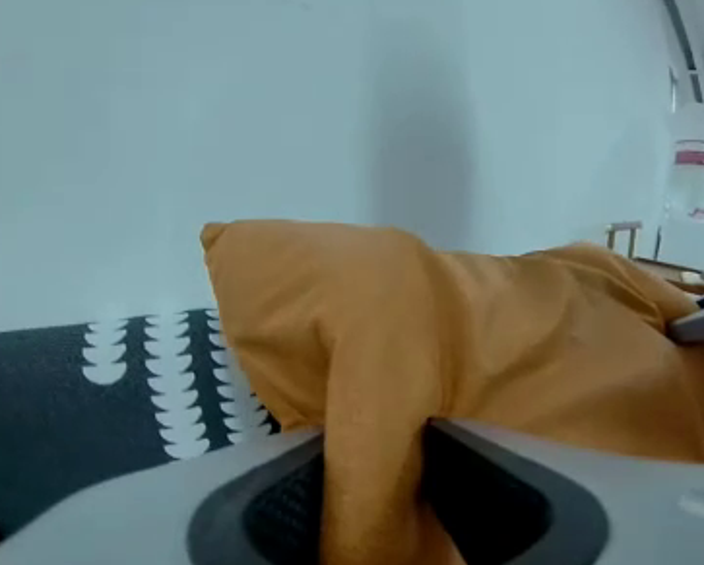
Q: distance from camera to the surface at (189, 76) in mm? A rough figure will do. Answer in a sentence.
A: Its depth is about 258 mm.
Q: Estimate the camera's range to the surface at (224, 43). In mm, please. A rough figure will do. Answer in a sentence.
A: The depth is 262 mm.
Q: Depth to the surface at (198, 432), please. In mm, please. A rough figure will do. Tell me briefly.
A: Depth: 265 mm.
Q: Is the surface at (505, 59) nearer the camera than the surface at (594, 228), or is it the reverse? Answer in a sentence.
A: It looks like the surface at (505, 59) is nearer.
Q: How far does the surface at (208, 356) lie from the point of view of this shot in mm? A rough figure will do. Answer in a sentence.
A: I'd estimate 281 mm.
